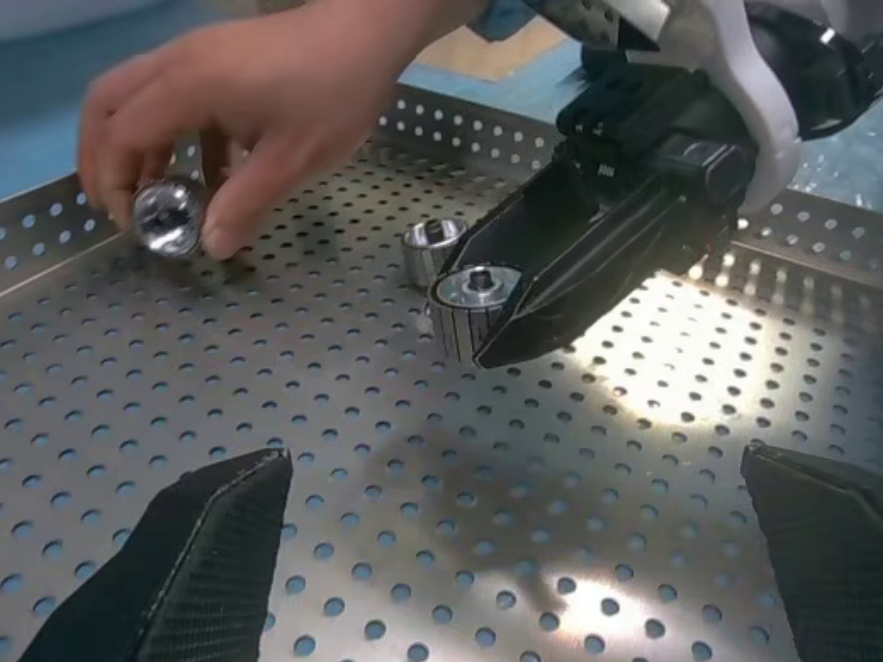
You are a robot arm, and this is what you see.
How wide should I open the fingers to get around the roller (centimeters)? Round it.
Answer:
3 cm, roughly.
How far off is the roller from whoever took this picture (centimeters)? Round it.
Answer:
Roughly 31 cm from the viewpoint.
